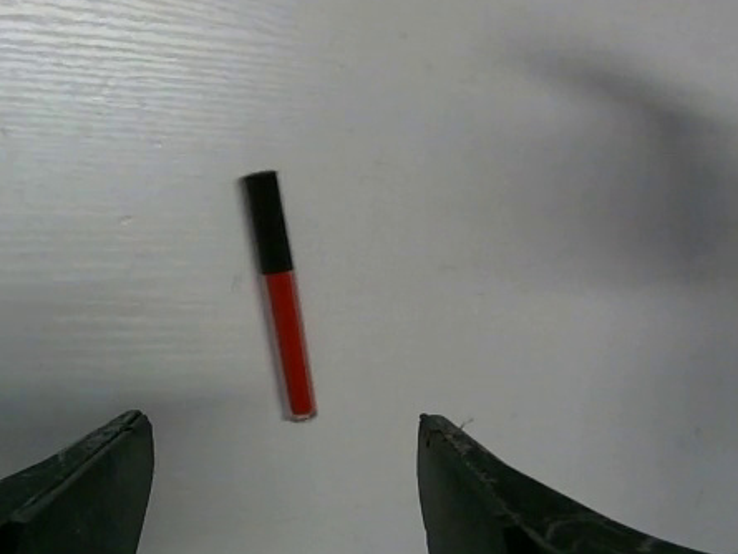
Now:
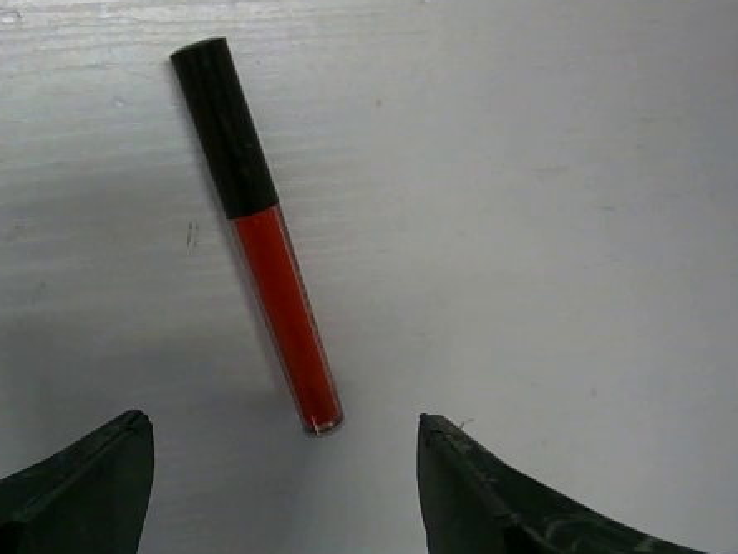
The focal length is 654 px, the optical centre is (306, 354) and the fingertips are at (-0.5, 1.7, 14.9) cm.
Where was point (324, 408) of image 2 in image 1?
[305, 404]
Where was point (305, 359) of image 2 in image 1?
[298, 367]
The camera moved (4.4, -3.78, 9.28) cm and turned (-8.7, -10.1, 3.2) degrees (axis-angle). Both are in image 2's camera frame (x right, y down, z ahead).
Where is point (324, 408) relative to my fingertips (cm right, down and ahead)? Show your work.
Same point in image 1: (305, 404)
Lens distortion: small
With the camera's turn undone = (305, 404) rotated by (8.7, 10.1, -3.2) degrees = (422, 301)
Disparity in y = 301 - 408 = -107 px
Pixels from centre = 301 - 354 = -53 px
Depth = (focal length × move down - pixels from centre × move ahead) / disparity = (654 × (-3.78) - (-53) × 9.28) / (-107) = (-2472.12 - (-491.84)) / (-107) = -1980.28 / (-107) = 18.5 cm
Right of the camera = (x - centre x) × depth / focal length = (324 - 306) × 18.5 / 654 = 0.5 cm
Down from the camera = (y - centre y) × depth / focal length = (408 - 354) × 18.5 / 654 = 1.5 cm
Offset = (right, down, depth) - fingertips = (0.5, 1.5, 18.5) - (-0.5, 1.7, 14.9) = (1.0, -0.2, 3.6) cm
Between the fingers? no
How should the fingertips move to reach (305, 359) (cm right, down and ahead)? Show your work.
Same point in image 1: (298, 367)
Lens distortion: small
With the camera's turn undone = (298, 367) rotated by (8.7, 10.1, -3.2) degrees = (413, 264)
Disparity in x = 413 - 305 = 108 px
Pixels from centre = 413 - 306 = 107 px
Depth = (focal length × move right - pixels from centre × move ahead) / disparity = (654 × 4.4 - 107 × 9.28) / 108 = (2877.6 - 992.96) / 108 = 1884.64 / 108 = 17.5 cm
Right of the camera = (x - centre x) × depth / focal length = (305 - 306) × 17.5 / 654 = 0.0 cm
Down from the camera = (y - centre y) × depth / focal length = (359 - 354) × 17.5 / 654 = 0.1 cm
Offset = (right, down, depth) - fingertips = (0.0, 0.1, 17.5) - (-0.5, 1.7, 14.9) = (0.5, -1.6, 2.6) cm
Between the fingers? no
